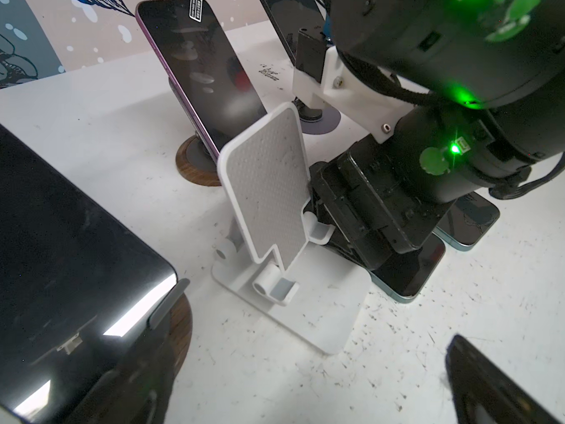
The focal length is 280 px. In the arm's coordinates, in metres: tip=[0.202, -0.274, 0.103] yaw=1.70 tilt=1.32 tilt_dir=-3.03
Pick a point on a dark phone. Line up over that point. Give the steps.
Dark phone: at (472, 215)
Going straight down, the gripper lands at: (298, 422)
Gap right in the image ≈ 0.163 m
Gap up in the image ≈ 0.143 m
Image right, in the arm's axes = (cos(yaw), sin(yaw)) = (cos(1.70), sin(1.70)) = (-0.129, 0.992)
Image up, in the arm's axes = (-sin(yaw), cos(yaw)) = (-0.992, -0.129)
Move = gap right × image right + gap up × image up = 0.163 × (-0.129, 0.992) + 0.143 × (-0.992, -0.129) = (-0.163, 0.143) m
Target = tip + move = (0.202, -0.274) + (-0.163, 0.143) = (0.039, -0.131) m
Length of the move = √((-0.163)² + 0.143²) = 0.217 m
Lined up already (within 0.02 m)? 0.217 ≥ 0.02, so no
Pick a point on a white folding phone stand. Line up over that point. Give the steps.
White folding phone stand: at (275, 265)
Going straight down, the gripper lands at: (298, 422)
Gap right in the image ≈ -0.017 m
Gap up in the image ≈ 0.065 m
Image right, in the arm's axes = (cos(yaw), sin(yaw)) = (cos(1.70), sin(1.70)) = (-0.129, 0.992)
Image up, in the arm's axes = (-sin(yaw), cos(yaw)) = (-0.992, -0.129)
Move = gap right × image right + gap up × image up = -0.017 × (-0.129, 0.992) + 0.065 × (-0.992, -0.129) = (-0.062, -0.025) m
Target = tip + move = (0.202, -0.274) + (-0.062, -0.025) = (0.140, -0.299) m
Length of the move = √((-0.062)² + (-0.025)²) = 0.067 m
Lined up already (within 0.02 m)? 0.067 ≥ 0.02, so no
